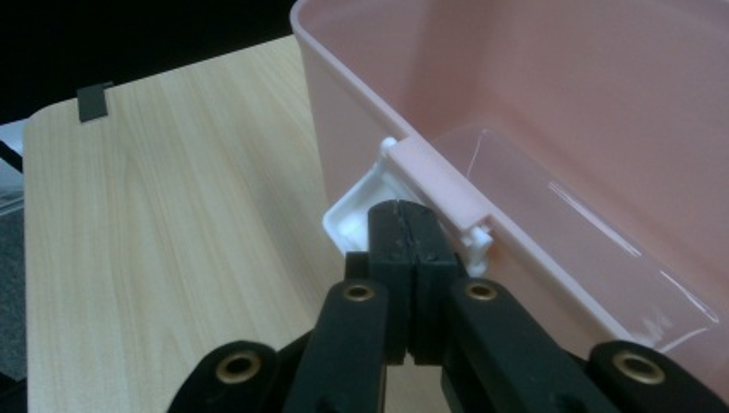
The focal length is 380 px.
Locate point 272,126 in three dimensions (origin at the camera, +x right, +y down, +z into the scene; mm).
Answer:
(-70, -61, 287)

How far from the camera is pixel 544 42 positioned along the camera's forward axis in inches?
8.93

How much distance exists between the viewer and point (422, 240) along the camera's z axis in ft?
0.259

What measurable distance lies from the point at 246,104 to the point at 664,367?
304 mm

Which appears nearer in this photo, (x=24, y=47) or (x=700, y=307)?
(x=700, y=307)

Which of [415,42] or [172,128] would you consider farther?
[172,128]

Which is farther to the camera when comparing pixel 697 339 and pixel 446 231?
pixel 697 339

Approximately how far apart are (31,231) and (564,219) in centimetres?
33.9

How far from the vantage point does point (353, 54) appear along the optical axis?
0.601 feet

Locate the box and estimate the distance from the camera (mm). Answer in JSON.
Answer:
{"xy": [535, 104], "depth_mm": 251}

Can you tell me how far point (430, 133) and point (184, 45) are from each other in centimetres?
36.1

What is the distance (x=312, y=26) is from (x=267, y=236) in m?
0.126

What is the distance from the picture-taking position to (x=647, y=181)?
0.211 m

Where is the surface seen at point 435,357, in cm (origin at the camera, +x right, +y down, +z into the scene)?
(1.5, 3.1, 7.7)

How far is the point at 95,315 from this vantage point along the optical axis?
0.205 metres

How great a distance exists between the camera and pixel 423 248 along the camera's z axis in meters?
0.077

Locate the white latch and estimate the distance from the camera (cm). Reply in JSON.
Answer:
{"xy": [351, 214], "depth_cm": 9.9}

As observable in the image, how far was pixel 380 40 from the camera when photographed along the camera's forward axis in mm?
188

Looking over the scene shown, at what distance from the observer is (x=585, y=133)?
231 millimetres
